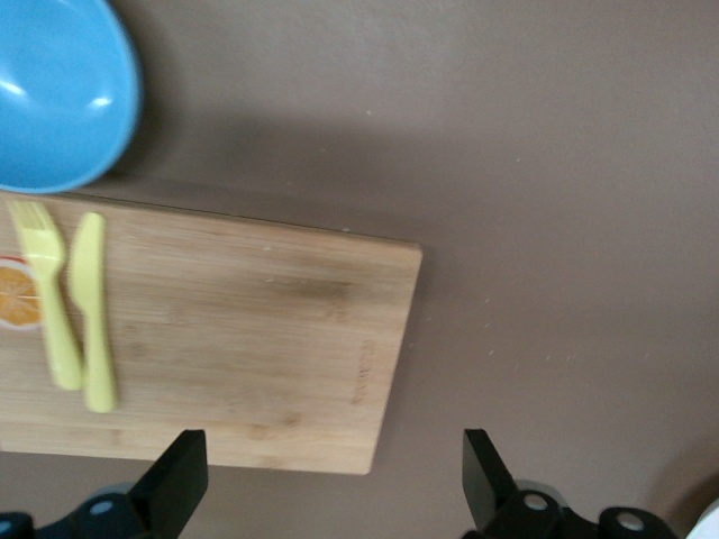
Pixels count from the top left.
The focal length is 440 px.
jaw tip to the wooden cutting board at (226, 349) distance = 21.2cm
